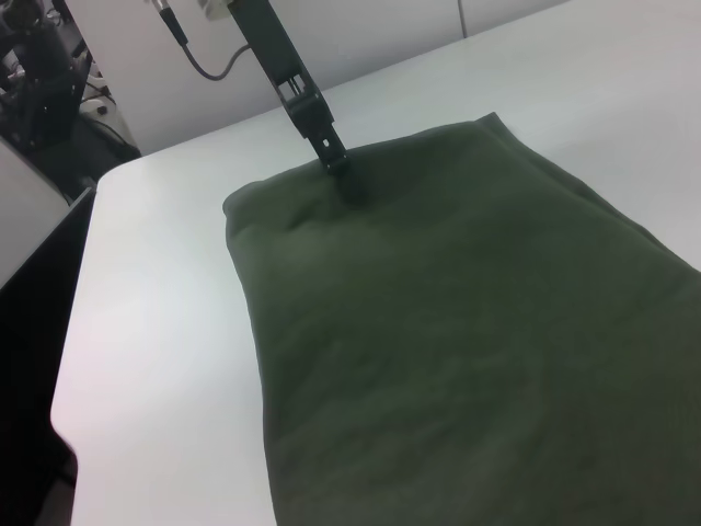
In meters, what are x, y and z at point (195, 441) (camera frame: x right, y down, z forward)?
(-0.086, 0.094, 0.357)

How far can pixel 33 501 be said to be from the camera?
1.817 feet

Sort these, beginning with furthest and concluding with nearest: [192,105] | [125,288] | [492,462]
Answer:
[192,105] > [125,288] > [492,462]

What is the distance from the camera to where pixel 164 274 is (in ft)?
1.672

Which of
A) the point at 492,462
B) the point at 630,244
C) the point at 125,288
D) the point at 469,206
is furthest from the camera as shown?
the point at 125,288

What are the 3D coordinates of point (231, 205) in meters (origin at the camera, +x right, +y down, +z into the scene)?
(-0.102, -0.048, 0.540)

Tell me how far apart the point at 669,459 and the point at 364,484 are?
12.6 cm

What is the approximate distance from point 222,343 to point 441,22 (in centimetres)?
50.5

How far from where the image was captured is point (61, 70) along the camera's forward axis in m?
1.272

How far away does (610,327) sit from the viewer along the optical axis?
332 millimetres

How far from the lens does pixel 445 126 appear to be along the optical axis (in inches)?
21.99

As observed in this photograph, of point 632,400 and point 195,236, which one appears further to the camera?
point 195,236

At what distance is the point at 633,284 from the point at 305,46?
20.05 inches

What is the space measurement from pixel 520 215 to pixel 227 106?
44.6cm

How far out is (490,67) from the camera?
2.184 feet

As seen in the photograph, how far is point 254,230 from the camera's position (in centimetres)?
49.8

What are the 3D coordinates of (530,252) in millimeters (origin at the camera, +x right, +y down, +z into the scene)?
(103, -7, 394)

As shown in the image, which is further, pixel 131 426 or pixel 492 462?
pixel 131 426

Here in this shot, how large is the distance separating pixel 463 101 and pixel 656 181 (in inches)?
9.19

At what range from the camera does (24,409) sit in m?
0.572

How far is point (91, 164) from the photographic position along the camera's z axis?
161.0cm

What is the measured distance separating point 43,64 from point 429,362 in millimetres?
1178

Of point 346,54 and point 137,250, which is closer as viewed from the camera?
point 137,250
